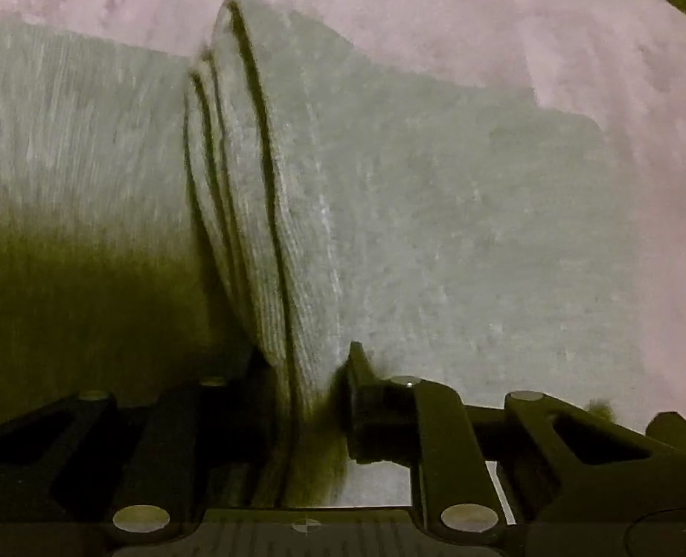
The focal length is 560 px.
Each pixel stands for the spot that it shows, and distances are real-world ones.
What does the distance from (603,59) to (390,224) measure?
1.046 feet

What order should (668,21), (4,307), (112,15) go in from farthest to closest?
1. (668,21)
2. (112,15)
3. (4,307)

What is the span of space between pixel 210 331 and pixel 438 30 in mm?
211

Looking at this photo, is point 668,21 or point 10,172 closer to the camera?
point 10,172

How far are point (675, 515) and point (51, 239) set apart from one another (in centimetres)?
15.0

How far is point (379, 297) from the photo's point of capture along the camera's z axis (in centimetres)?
17.2

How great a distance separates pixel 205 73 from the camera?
0.158 metres

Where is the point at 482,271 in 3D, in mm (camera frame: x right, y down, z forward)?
(52, -2, 203)

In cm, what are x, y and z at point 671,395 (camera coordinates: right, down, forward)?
(22.2, 8.3, 32.5)

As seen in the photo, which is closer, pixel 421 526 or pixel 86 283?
pixel 421 526

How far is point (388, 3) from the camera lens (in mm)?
258

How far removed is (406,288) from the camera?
18.1 centimetres

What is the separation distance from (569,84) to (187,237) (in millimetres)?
300

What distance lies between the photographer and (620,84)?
1.277 feet

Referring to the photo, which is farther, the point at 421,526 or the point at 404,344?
the point at 404,344

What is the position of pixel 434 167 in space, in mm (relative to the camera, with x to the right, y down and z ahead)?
(34, -41, 203)

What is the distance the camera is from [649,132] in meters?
0.395

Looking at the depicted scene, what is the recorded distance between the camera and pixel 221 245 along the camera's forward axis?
0.489 ft

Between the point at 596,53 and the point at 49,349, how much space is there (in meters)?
0.424

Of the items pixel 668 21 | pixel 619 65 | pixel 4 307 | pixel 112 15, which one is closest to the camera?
pixel 4 307

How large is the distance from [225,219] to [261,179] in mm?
15

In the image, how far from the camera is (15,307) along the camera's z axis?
0.418ft

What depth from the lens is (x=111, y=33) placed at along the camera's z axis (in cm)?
17.2
